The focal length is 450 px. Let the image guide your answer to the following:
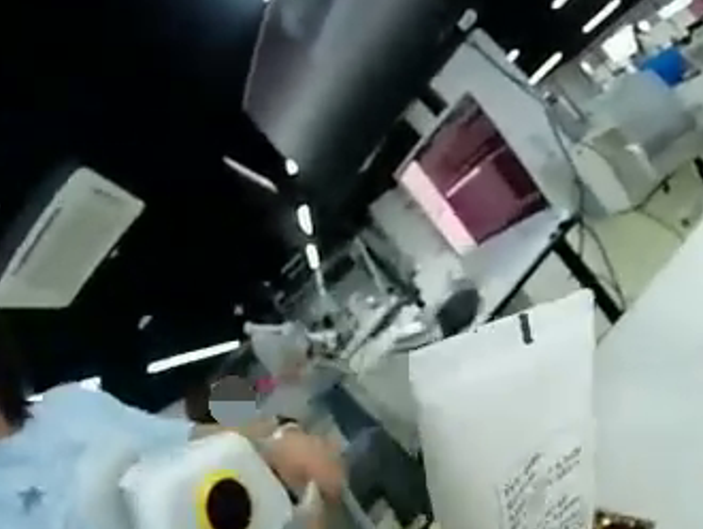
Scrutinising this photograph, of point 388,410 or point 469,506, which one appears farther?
point 388,410

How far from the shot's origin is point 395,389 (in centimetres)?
172.8

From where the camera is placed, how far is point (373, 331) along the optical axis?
145.9cm

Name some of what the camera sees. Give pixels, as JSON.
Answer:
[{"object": "seated person", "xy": [9, 508]}]

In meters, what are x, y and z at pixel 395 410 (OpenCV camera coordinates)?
(0.162, 0.583, 1.748)

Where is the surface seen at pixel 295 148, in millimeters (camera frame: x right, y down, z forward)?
(-136, -255, 980)

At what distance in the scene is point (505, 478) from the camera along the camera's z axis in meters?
0.07

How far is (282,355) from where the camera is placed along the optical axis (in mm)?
2258

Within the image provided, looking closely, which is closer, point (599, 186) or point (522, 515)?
point (522, 515)

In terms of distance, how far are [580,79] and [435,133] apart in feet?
15.97

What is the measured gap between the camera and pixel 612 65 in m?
4.22

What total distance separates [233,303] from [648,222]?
4104 millimetres

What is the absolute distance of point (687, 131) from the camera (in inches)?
78.20

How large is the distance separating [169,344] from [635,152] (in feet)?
15.10

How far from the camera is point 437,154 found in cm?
77.0

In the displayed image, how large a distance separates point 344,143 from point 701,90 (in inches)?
85.18

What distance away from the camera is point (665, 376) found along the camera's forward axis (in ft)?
1.07

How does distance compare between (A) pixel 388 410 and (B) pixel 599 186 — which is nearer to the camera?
(A) pixel 388 410
